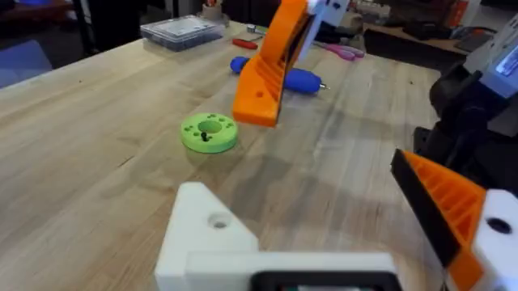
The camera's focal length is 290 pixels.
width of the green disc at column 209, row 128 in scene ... 8.5 centimeters
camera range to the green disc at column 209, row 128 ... 47.9 centimeters
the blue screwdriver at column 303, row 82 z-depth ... 60.9 centimeters
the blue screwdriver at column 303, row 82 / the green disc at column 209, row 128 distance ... 24.1 centimeters
